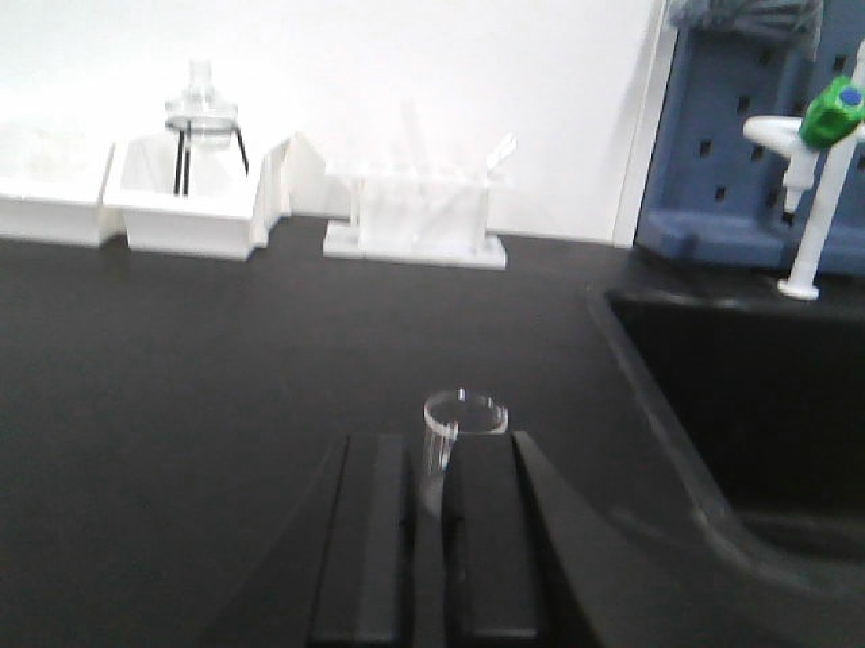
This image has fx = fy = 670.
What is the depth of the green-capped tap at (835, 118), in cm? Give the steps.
True size ≈ 3.9 cm
Opposite edges: (816, 99), (850, 133)
Apparent size = √((850 − 816)² + (133 − 99)²) = 48 px
Depth = focal length × true size ÷ apparent size = 670 × 3.9 ÷ 48 = 54.4 cm
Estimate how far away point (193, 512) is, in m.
0.372
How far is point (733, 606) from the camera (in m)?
0.342
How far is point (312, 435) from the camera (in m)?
0.448
